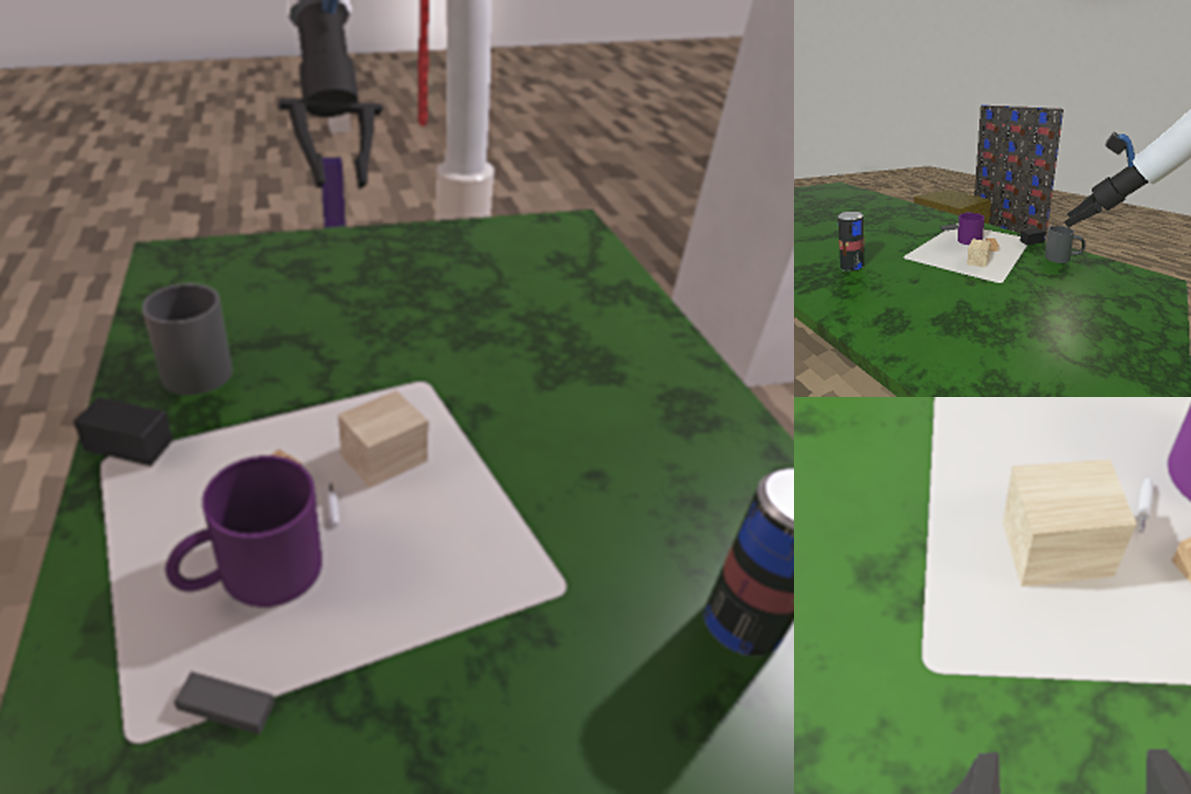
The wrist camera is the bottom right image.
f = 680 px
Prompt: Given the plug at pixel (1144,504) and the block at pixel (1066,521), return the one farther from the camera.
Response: the plug

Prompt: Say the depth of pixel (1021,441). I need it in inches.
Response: 19.4 inches

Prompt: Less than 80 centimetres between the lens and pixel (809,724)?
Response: yes

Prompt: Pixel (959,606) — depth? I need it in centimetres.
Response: 40.5 centimetres

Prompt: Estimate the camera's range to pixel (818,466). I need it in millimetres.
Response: 458 millimetres

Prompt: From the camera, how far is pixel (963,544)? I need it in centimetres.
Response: 43.2 centimetres

